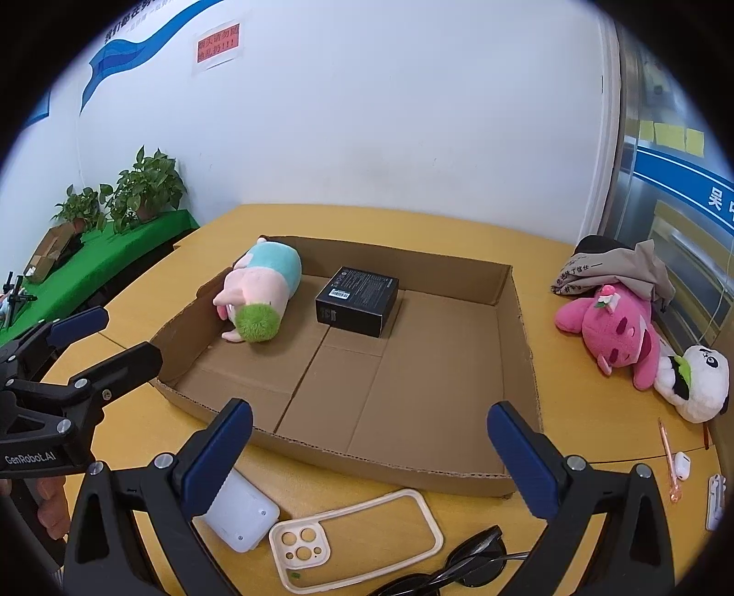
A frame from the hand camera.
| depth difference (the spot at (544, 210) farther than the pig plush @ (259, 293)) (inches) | 16.6 |
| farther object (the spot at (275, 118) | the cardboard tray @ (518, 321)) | spot at (275, 118) |
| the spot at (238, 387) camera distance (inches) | 12.8 |
